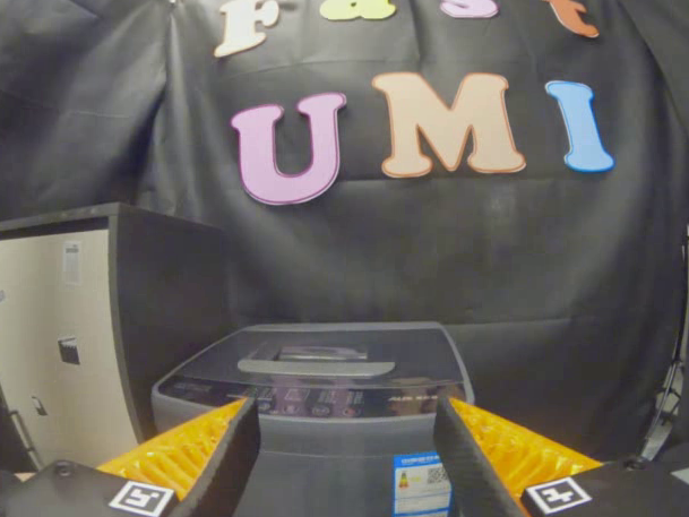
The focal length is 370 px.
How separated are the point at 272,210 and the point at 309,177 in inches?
4.34

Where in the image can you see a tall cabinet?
(57, 341)

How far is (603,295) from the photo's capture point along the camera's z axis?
661 millimetres

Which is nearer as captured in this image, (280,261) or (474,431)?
(474,431)

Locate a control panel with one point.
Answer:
(324,398)

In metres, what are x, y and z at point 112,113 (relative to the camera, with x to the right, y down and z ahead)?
(-0.590, -0.419, 0.739)

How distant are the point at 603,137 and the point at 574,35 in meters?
0.362

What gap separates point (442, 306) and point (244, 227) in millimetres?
441

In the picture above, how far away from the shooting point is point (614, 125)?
65.8 centimetres

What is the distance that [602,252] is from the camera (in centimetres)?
65.6

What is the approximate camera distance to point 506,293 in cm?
68.8

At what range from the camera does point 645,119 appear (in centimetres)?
62.6

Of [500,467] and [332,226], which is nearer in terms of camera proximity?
[500,467]

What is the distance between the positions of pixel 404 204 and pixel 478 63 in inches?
16.97

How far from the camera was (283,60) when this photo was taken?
762 mm

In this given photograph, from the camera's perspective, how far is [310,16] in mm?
765

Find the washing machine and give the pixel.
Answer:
(329, 470)

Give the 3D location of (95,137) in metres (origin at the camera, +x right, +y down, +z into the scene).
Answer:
(-0.605, -0.335, 0.707)

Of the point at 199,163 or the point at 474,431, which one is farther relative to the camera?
the point at 199,163

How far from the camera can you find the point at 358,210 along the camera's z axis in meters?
0.725
